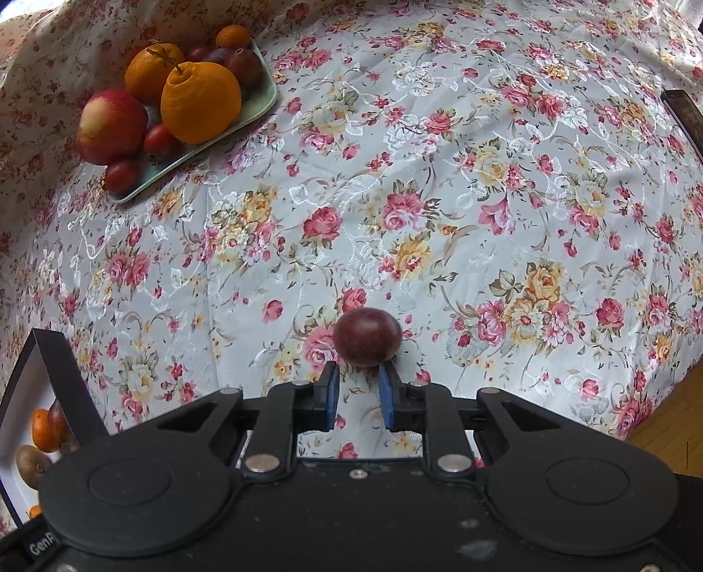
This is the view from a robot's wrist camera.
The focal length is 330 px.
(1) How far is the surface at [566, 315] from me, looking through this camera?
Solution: In camera coordinates, the surface at [566, 315] has a depth of 18.1 cm.
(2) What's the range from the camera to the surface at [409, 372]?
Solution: Relative to the camera, the surface at [409, 372] sits at a depth of 18.6 cm.
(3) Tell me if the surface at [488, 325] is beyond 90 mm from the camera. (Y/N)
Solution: Y
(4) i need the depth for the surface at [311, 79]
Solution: The surface at [311, 79] sits 24.0 cm from the camera.
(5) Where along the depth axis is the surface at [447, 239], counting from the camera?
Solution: The surface at [447, 239] lies at roughly 19.8 cm from the camera.
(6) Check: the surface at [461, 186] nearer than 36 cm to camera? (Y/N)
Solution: Y
